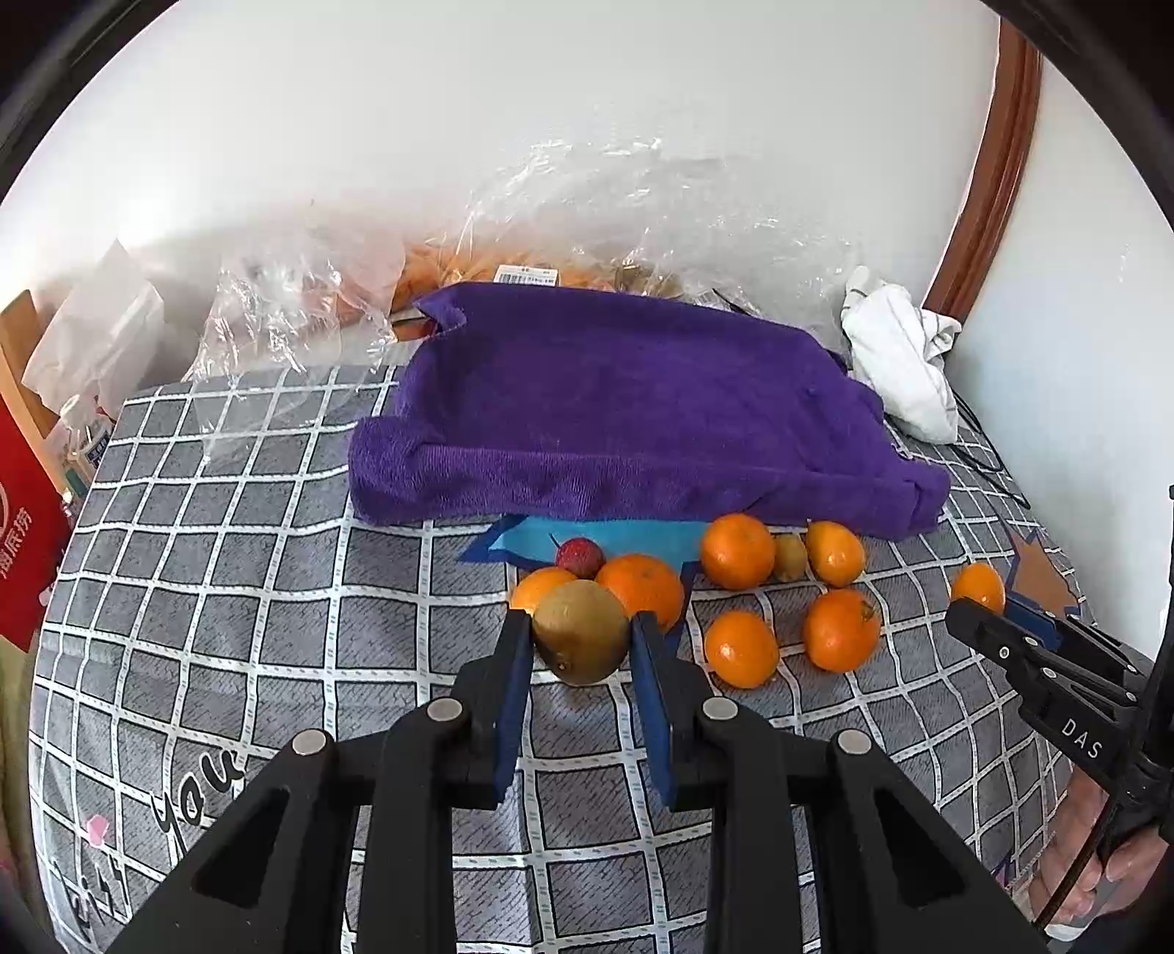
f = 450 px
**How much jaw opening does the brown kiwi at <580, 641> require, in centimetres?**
~2.5 cm

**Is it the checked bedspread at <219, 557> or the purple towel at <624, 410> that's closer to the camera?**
the checked bedspread

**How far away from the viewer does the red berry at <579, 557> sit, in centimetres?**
~20.1 cm

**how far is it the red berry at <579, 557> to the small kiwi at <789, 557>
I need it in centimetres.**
~11.2 cm

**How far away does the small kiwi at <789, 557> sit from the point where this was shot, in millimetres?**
~219 mm

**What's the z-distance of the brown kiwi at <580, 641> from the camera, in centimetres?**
~10.9 cm

